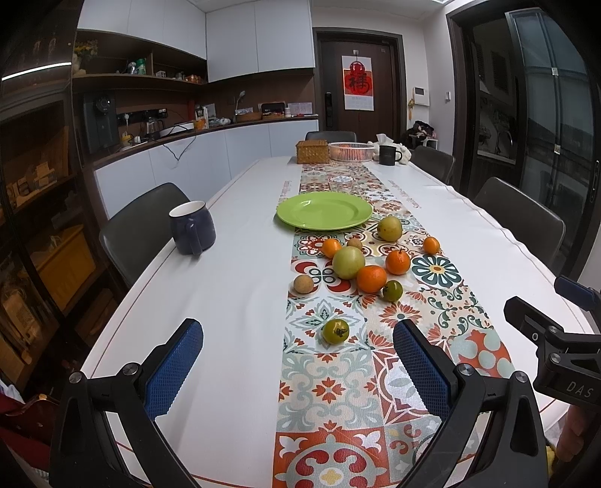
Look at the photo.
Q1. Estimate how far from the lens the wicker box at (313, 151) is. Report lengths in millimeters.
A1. 1023 millimeters

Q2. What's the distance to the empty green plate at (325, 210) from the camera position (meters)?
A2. 0.55 meters

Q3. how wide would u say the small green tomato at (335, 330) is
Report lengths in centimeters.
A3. 3 centimeters

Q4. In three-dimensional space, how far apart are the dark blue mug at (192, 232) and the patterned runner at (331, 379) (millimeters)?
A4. 324 millimeters

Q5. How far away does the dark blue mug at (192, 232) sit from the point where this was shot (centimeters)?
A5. 38 centimeters

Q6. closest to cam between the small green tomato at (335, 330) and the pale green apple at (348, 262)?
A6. the small green tomato

